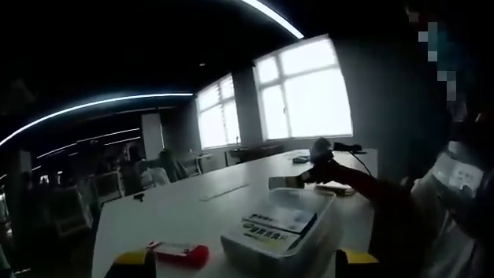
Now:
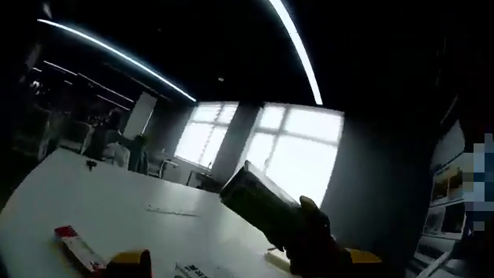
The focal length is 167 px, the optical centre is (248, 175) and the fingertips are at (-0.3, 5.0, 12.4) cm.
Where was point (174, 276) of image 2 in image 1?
[243, 225]
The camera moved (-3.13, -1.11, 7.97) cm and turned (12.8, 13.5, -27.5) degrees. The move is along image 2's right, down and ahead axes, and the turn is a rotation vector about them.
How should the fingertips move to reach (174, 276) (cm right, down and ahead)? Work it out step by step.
Match in image 1: (243, 225)
Lens distortion: too large to triangulate
Depth by eye ≈ 16.8 cm
Right of the camera ≈ -9.4 cm
Down from the camera ≈ 12.8 cm
From the fingertips = (right, down, depth) - fingertips = (-9.4, 12.8, 16.8) - (-0.3, 5.0, 12.4) = (-9.1, 7.8, 4.4) cm
Would closing now pinch that exact spot? no
